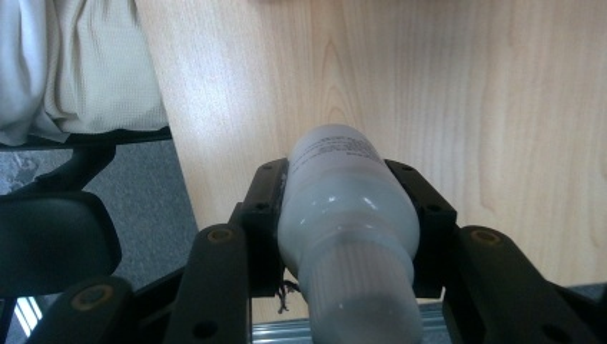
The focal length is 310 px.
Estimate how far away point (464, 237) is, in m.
0.071
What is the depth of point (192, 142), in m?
0.239
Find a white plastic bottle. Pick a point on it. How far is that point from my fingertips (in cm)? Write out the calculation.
Where the fingertips would meet: pixel (327, 189), depth ≈ 11.2 cm
White plastic bottle: pixel (348, 225), depth ≈ 6.5 cm
Ahead = object depth - fingertip depth = 6.5 - 11.2 = -4.7 cm
Right of the fingertips ≈ 0.1 cm
Down from the fingertips ≈ 0.5 cm
Distance = sqrt(ahead^2 + right^2 + down^2) = sqrt((-4.7)^2 + 0.1^2 + 0.5^2) = 4.7 cm
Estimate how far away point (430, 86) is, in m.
0.229
